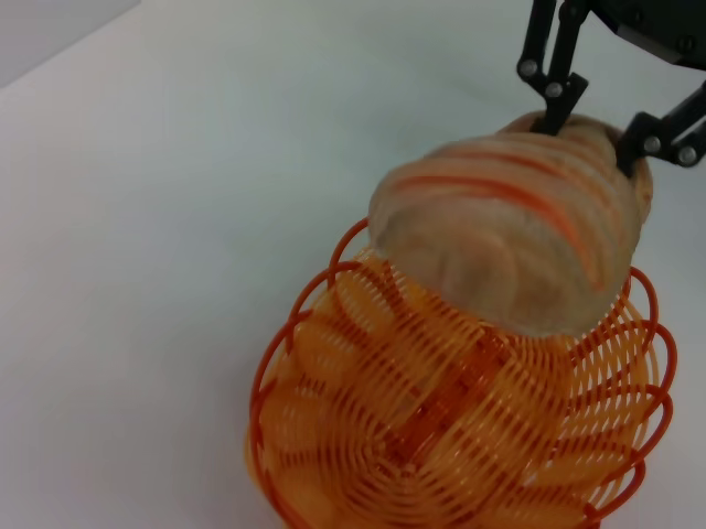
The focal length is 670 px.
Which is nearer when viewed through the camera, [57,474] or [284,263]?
[57,474]

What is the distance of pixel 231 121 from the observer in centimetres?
37.4

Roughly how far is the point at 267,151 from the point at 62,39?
14.1 centimetres

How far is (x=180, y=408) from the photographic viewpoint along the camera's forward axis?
0.261 meters

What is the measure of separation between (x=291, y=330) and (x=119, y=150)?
166 mm

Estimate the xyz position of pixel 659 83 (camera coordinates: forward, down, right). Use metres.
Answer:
(0.459, -0.125, 0.212)

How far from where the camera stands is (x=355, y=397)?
26.1 centimetres

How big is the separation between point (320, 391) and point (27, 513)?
0.354 ft

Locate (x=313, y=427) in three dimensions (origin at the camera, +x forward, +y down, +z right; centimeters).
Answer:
(24.8, 5.9, -1.2)

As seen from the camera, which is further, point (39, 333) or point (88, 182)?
point (88, 182)

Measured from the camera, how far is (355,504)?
23.6 cm

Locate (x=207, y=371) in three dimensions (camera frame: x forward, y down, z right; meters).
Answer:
(0.273, 0.042, -0.056)

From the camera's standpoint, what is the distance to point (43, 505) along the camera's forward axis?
23.2 cm

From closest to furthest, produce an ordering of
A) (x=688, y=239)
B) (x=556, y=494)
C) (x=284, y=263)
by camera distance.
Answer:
(x=556, y=494) → (x=284, y=263) → (x=688, y=239)

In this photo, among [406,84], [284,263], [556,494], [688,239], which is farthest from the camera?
[406,84]

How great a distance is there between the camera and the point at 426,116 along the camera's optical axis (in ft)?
1.319

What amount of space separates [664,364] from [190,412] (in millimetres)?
208

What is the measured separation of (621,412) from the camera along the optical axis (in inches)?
9.84

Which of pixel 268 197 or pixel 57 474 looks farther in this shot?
pixel 268 197

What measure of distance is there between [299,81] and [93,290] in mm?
187

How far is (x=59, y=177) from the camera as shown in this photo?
1.084 feet

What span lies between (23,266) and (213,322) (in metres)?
0.087

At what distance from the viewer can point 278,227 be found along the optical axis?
1.078 ft
